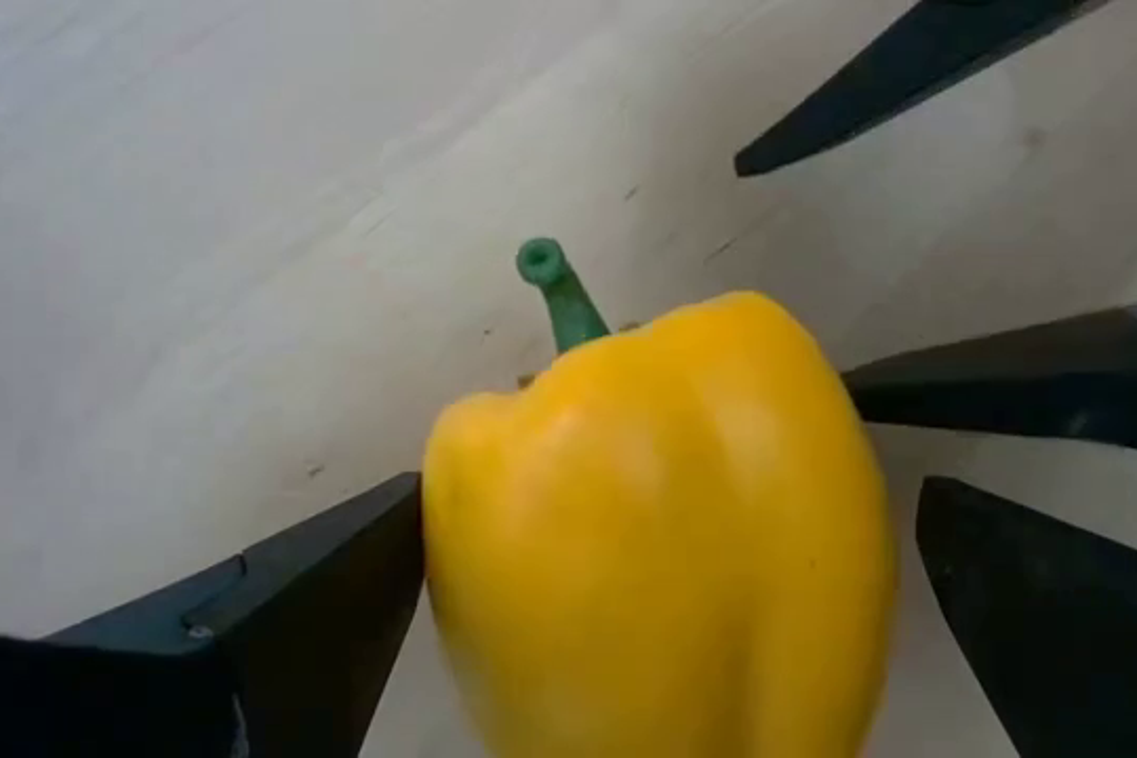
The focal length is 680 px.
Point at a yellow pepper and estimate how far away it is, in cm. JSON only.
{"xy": [647, 525], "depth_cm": 8.4}
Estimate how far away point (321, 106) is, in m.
0.143
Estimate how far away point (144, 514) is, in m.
0.135
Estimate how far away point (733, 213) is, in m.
0.165
